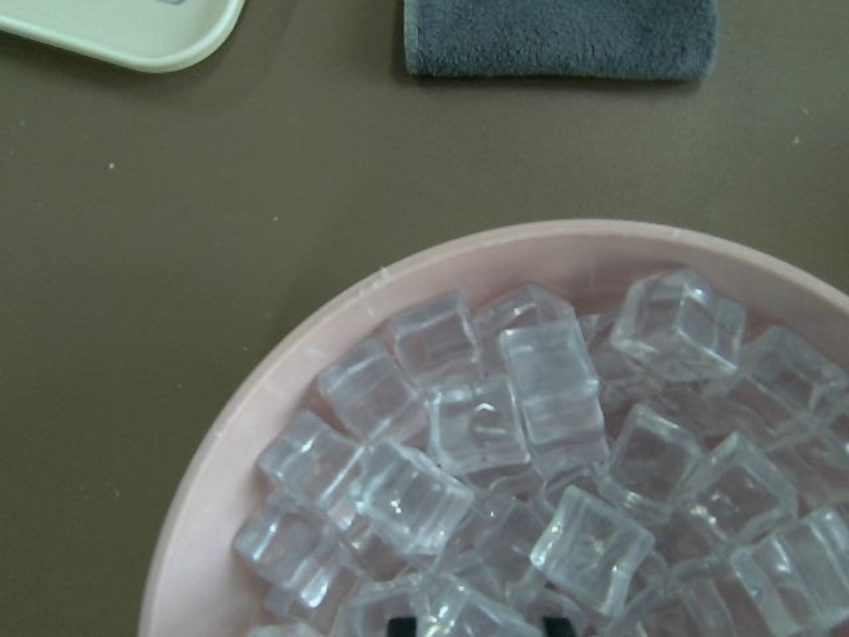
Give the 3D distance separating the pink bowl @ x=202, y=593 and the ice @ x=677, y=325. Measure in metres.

About 0.135 metres, straight-line.

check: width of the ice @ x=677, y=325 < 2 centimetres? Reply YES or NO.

NO

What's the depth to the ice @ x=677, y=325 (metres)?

Approximately 0.150 metres.

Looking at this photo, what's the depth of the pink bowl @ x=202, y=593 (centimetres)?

Approximately 15.2 centimetres.

